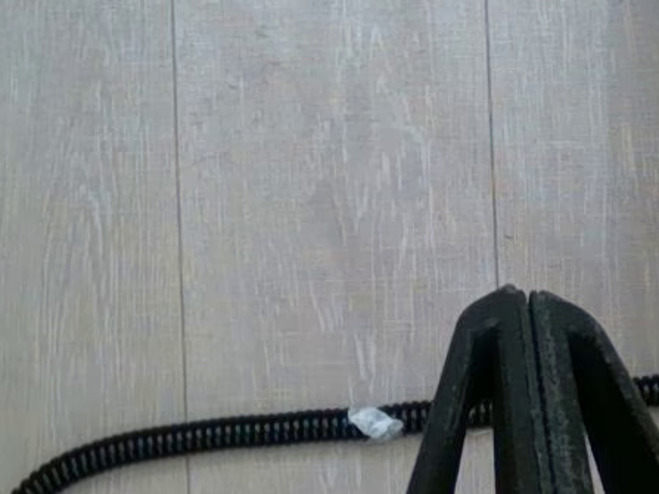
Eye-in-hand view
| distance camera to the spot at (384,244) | 0.648 m |
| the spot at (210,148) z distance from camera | 0.667 m |
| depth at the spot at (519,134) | 0.645 m |
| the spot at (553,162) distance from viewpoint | 0.641 m |
